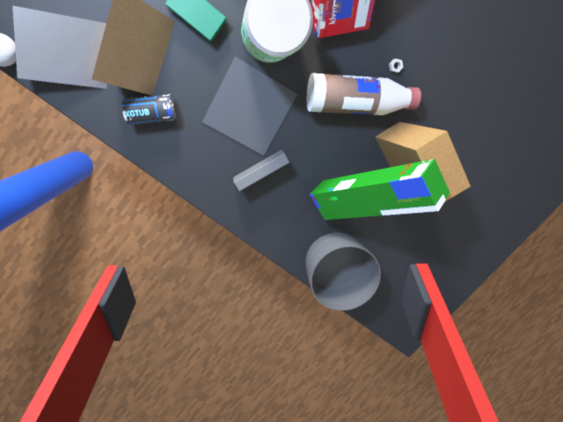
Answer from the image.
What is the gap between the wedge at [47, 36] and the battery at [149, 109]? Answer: 3 cm
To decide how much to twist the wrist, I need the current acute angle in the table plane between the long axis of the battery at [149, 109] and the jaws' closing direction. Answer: 5°
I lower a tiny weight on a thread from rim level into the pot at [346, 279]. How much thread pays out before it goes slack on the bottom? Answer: 6 cm
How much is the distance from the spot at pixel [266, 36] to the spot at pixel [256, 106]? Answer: 13 cm
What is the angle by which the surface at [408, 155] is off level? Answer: 90°
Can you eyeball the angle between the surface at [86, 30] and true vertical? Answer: 72°
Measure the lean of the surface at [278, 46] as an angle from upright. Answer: 90°
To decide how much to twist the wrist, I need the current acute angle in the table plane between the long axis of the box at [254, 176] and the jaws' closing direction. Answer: 28°
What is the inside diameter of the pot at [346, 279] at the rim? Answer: 10 cm
